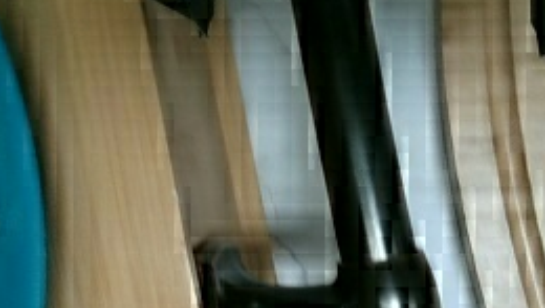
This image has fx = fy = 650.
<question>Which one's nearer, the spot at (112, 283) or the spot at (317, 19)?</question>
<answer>the spot at (112, 283)</answer>
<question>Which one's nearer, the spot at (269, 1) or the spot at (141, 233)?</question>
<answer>the spot at (141, 233)</answer>
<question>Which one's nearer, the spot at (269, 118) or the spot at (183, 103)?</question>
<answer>the spot at (183, 103)</answer>
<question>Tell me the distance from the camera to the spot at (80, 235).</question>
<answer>14.7 cm</answer>
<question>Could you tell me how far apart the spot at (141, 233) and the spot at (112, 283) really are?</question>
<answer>1.4 cm</answer>
